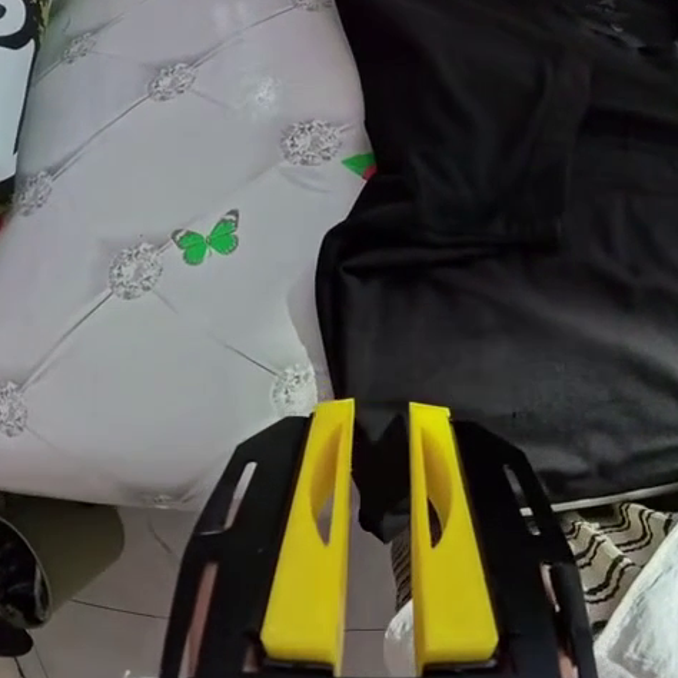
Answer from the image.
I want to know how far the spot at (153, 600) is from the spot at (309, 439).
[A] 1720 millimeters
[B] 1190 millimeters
[B] 1190 millimeters

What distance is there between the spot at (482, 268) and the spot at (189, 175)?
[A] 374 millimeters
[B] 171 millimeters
[B] 171 millimeters

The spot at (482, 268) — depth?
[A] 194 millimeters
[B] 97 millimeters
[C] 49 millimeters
[A] 194 millimeters

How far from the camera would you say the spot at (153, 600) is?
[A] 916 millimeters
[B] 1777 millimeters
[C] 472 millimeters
[A] 916 millimeters

